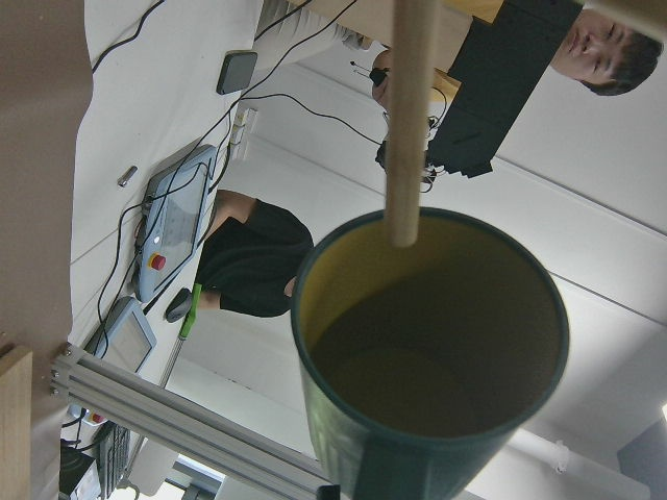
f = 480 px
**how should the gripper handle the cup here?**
Grip it gently and evenly around the outside wall so it doesn't slip or get squashed.

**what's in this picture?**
A close-up of a green cup and a wooden rod in a tilted workspace with control panels, loose cables and people in the background.

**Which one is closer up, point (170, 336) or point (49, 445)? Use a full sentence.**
In this photo, of point (170, 336) and point (49, 445), the one closer to the camera is point (49, 445).

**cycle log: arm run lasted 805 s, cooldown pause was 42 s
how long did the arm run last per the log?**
The arm run lasted 805 s.

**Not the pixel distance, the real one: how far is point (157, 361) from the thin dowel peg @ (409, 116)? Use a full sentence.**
In the real scene, point (157, 361) and the thin dowel peg @ (409, 116) are separated by 1414 mm, point to point.

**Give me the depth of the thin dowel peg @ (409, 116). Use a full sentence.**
From where the picture was taken, the thin dowel peg @ (409, 116) is about 112 mm away.

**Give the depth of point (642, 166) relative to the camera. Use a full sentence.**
The z-distance from the camera to point (642, 166) is 2098 mm.

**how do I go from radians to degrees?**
Multiply the radians by 180 and divide by pi.

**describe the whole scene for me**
A green cup with a yellowish inside fills much of the view, with a wooden rod hanging in front of its opening. Behind it, the room appears tilted, with a white table holding tablet-like control panels, cables and a metal rail. Two people are partly visible in the background, at least one of them in a dark top.

